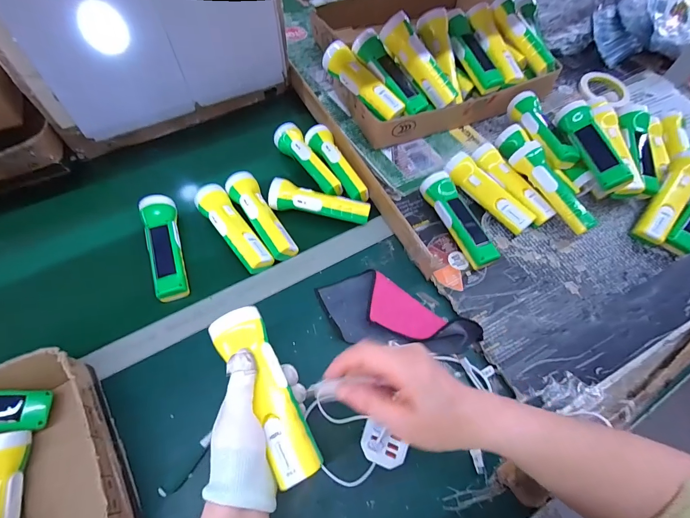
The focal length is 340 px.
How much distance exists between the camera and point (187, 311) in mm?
489

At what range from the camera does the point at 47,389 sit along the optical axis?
15.92 inches

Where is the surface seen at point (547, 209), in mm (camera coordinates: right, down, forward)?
(327, -79, 557)

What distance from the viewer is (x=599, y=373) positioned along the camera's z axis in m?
0.461

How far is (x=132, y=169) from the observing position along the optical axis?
79.6cm

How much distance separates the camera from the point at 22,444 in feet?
1.207

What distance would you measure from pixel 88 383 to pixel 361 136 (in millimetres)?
575

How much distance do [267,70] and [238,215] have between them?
0.354 meters

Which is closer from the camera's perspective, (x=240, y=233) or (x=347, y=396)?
(x=347, y=396)

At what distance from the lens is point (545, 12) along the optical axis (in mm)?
810

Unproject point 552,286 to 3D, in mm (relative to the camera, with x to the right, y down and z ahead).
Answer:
(318, 43, 528)

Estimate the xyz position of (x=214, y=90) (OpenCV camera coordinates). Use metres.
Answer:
(-0.260, -0.336, 0.680)

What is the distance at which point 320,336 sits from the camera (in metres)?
0.482

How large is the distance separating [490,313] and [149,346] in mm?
480

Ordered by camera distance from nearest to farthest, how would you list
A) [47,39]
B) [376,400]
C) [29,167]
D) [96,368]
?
[376,400] < [96,368] < [47,39] < [29,167]

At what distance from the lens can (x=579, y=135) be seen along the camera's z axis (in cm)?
58.2

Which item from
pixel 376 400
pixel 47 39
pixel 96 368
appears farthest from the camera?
pixel 47 39

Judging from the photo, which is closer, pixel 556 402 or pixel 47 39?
pixel 556 402

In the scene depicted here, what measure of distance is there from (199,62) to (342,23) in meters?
0.430

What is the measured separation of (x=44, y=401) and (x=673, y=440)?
6.727 feet

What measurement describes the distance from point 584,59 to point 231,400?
107.1 cm

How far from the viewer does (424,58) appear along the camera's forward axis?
58.2 centimetres

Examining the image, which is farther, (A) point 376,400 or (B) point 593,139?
(B) point 593,139
